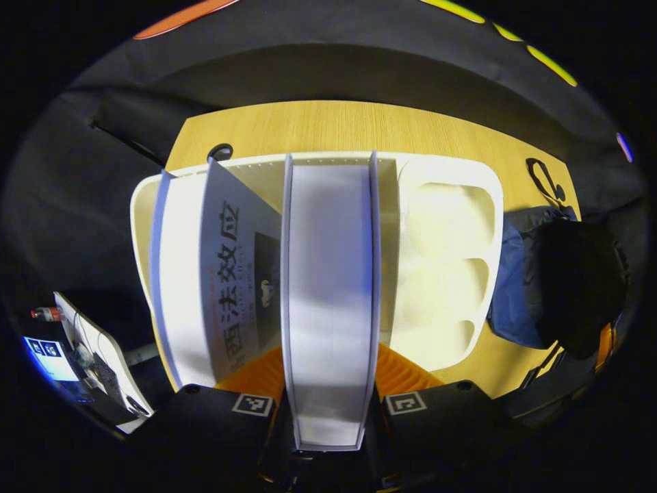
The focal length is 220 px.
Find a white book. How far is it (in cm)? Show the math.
Location: (331, 247)
Edge pixels: (282, 301), (379, 301)
Apparent size = 379 - 282 = 97 px
Actual size: about 4.1 cm
Depth = focal length * actual size / apparent size = 220 * 4.1 / 97 = 9.3 cm
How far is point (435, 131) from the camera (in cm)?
32.8
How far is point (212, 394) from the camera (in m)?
0.061
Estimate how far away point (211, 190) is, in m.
0.088
